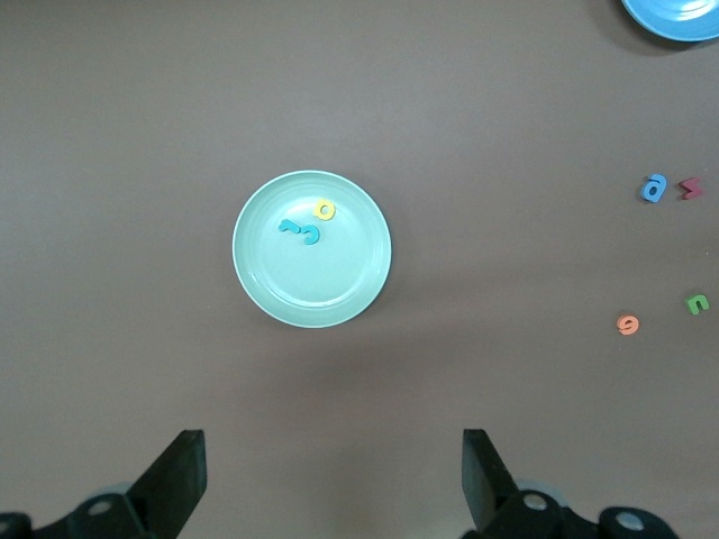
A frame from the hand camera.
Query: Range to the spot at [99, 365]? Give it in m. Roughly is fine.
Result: Somewhere near 0.60 m.
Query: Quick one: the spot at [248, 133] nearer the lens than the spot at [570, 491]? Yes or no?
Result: Yes.
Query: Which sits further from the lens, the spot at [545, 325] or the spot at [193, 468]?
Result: That would be the spot at [545, 325].
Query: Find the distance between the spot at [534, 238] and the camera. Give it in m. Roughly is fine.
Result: Estimated at 0.56 m.
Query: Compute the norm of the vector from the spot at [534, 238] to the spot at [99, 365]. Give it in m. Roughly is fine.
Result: They're about 0.61 m apart.
